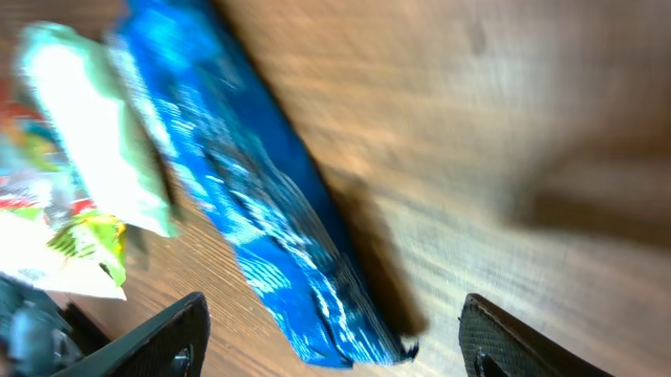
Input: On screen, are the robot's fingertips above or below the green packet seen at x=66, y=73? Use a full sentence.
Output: In the image, the robot's fingertips are below the green packet seen at x=66, y=73.
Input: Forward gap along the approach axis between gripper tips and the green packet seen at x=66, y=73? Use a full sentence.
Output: The forward distance from the fingertips along the approach axis to the green packet seen at x=66, y=73 is 0.102m.
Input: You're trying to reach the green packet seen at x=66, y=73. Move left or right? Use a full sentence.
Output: Relative to the end effector, the green packet seen at x=66, y=73 falls on the left.
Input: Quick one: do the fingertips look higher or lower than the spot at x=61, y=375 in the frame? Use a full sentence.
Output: In the frame, the fingertips appear higher than the spot at x=61, y=375.
